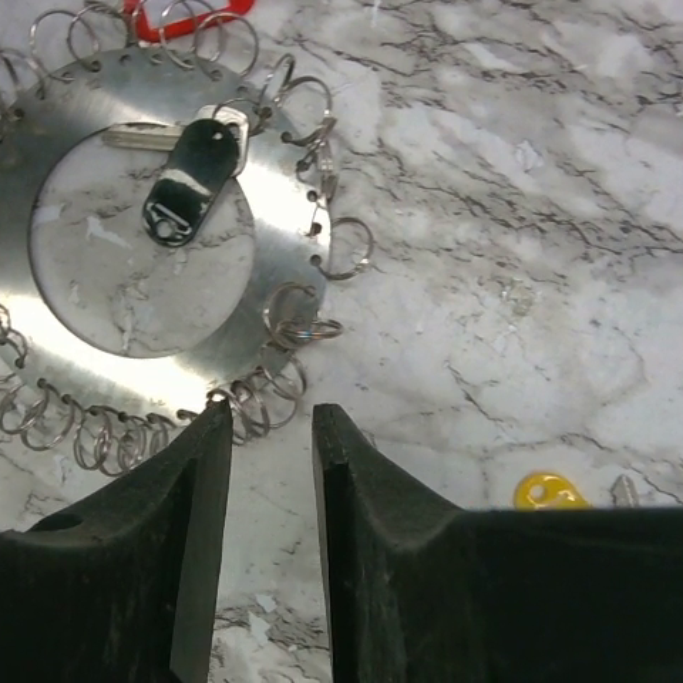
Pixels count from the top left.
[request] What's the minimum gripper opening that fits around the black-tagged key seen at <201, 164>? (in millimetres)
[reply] 22 millimetres.
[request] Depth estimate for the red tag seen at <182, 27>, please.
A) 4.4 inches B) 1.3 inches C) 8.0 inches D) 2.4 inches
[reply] C
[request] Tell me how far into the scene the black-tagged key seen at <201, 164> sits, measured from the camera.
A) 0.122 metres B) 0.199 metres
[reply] B
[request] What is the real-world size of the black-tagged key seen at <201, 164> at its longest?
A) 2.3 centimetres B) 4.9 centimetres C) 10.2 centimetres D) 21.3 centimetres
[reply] B
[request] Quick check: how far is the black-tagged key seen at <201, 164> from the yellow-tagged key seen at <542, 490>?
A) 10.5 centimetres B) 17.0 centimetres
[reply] B
